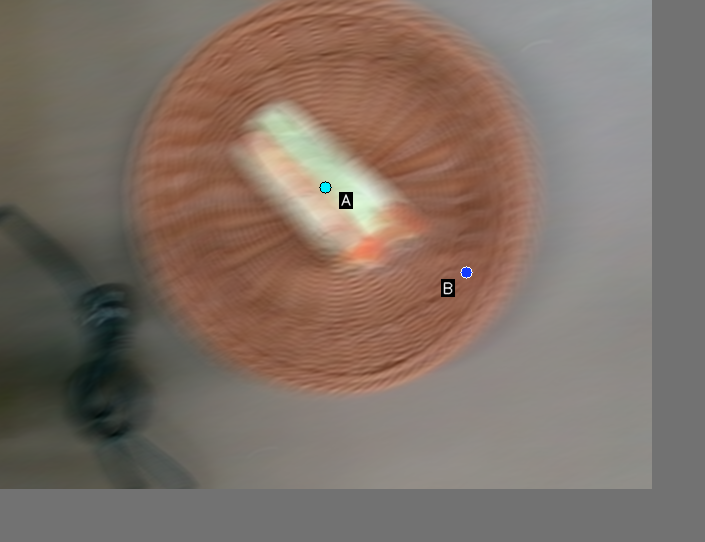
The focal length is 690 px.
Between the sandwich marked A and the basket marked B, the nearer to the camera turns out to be the sandwich.
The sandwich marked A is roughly 4.9 centimeters across.
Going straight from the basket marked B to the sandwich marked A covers 14.6 centimeters.
